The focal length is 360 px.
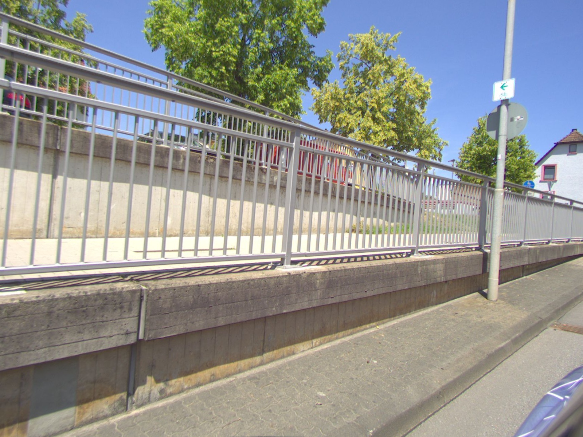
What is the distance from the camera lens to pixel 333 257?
432cm

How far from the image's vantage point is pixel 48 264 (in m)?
2.66

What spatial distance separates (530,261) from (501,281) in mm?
1466

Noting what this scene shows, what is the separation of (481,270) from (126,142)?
610 centimetres

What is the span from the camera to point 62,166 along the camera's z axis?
504 centimetres

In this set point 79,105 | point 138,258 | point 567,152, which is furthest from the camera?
point 567,152

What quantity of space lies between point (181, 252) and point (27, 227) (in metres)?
2.43

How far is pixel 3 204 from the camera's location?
4597 mm

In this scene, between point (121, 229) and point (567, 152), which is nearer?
point (121, 229)

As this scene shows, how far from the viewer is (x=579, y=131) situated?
4012 cm

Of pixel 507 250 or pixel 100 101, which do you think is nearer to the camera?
pixel 100 101

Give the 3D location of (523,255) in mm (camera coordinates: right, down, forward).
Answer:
(4644, 719, 7622)

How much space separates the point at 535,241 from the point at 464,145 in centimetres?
2167

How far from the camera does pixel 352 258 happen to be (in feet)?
14.4

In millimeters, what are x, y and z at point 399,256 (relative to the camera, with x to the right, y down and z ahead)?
(1382, 469, 4762)

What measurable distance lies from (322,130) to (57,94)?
2263mm

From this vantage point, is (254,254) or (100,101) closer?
(100,101)

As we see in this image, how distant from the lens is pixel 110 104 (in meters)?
2.21

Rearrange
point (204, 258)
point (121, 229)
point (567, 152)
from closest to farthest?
point (204, 258) < point (121, 229) < point (567, 152)

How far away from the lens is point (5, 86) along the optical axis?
1.85 metres

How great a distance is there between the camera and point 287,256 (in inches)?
169

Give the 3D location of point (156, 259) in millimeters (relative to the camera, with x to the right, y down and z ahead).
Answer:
(-1325, 388, 3469)

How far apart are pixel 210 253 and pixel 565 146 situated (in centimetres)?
4779
